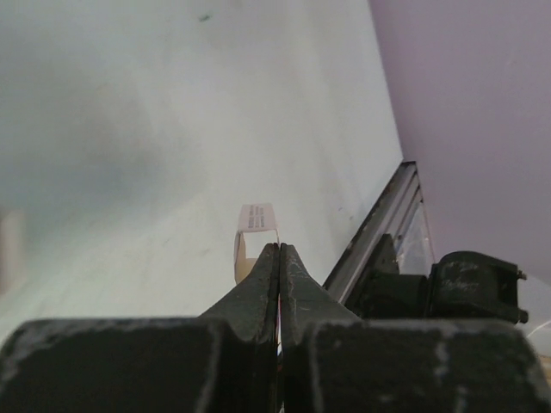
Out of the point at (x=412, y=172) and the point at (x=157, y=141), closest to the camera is the point at (x=157, y=141).
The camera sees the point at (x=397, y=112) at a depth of 62.8 centimeters.
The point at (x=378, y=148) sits 51.9 centimeters from the camera.
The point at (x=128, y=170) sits 19.9 centimeters from the camera.
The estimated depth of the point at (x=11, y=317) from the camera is 15.1 centimeters.
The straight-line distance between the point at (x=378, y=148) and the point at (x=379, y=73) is 11.6 centimeters.
